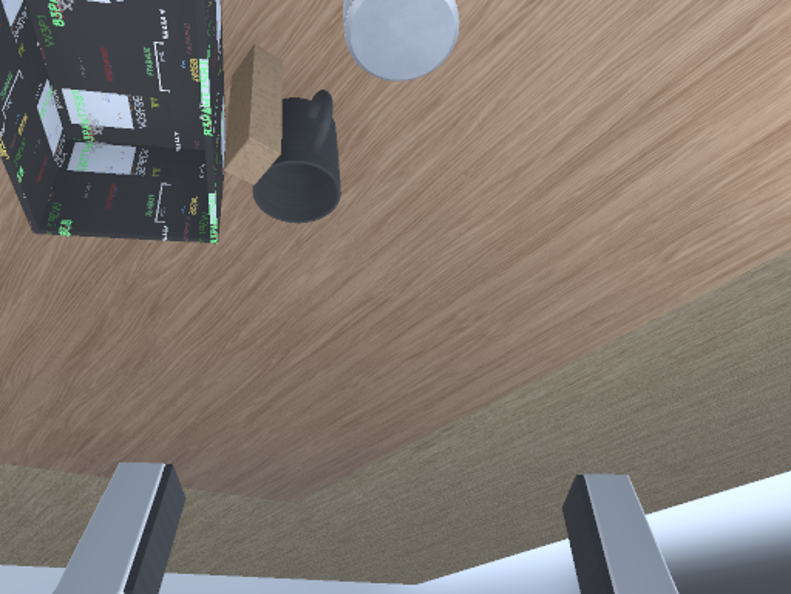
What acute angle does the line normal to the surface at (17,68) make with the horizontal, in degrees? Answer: about 0°
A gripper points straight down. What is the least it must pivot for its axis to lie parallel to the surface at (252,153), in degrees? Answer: about 90°
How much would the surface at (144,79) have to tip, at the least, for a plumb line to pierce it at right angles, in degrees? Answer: about 0°
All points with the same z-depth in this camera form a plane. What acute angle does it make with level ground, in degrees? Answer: about 55°
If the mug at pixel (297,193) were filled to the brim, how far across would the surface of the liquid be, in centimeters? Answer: about 6.8 cm
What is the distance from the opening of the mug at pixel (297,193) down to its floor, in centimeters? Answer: about 7.7 cm
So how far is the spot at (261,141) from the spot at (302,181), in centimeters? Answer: about 14.0 cm
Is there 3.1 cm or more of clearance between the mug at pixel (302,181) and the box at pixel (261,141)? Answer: no
